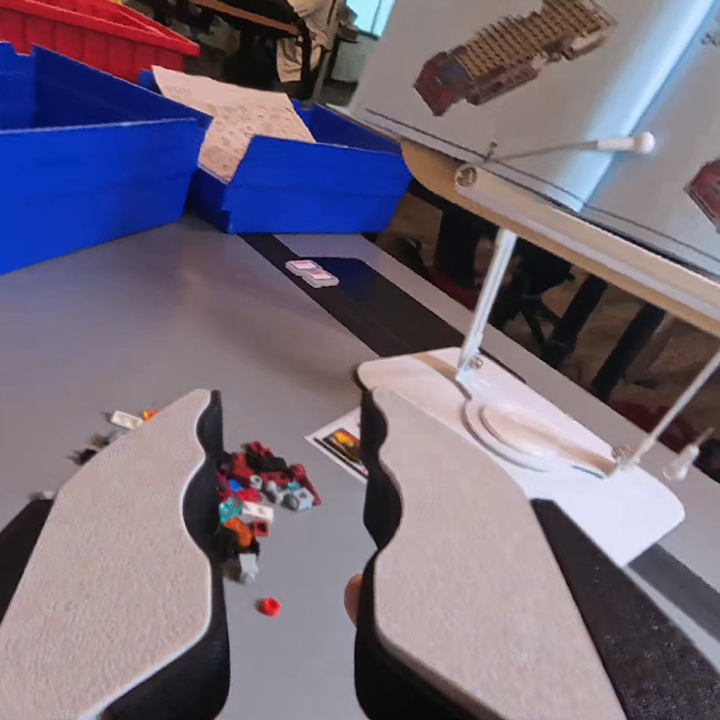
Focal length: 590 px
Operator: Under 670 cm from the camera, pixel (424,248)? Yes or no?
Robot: yes
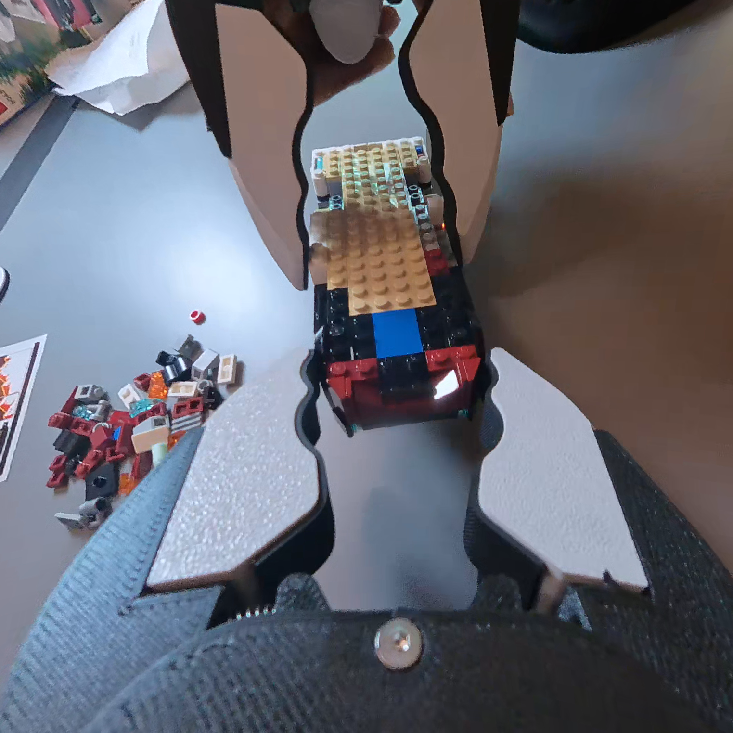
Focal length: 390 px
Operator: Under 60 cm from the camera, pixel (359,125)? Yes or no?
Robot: yes
